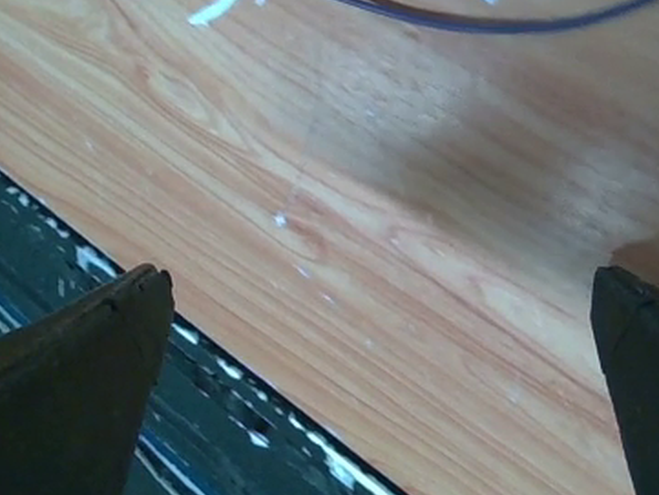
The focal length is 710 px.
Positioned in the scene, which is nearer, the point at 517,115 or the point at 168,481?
the point at 517,115

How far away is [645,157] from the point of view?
0.438 ft

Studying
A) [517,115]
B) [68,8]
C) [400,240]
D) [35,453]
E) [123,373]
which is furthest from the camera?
[68,8]

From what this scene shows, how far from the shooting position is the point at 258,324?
0.725ft

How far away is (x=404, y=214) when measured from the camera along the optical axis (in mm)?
174

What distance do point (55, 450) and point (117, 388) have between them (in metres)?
0.021

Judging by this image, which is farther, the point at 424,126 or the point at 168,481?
the point at 168,481

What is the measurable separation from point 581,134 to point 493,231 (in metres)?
0.031

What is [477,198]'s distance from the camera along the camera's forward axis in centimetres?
16.0

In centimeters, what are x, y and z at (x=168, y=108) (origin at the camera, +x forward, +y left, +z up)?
(21.1, 4.7, 4.1)

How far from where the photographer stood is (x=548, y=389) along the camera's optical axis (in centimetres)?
16.7

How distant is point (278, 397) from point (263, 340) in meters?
0.023

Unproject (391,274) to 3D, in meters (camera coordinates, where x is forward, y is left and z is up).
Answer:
(0.183, -0.016, -0.007)

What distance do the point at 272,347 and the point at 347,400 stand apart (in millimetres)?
29

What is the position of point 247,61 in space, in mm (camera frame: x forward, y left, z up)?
(186, 21, 49)

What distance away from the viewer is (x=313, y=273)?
200 millimetres

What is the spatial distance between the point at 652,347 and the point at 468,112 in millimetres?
66

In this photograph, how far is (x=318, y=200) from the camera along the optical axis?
0.619 ft

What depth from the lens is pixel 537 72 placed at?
140mm

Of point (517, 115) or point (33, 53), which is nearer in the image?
point (517, 115)

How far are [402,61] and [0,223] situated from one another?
21.1 cm

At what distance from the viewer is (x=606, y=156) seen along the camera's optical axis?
0.453 feet

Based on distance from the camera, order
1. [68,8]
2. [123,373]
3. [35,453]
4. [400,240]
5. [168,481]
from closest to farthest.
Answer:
[35,453]
[123,373]
[400,240]
[68,8]
[168,481]
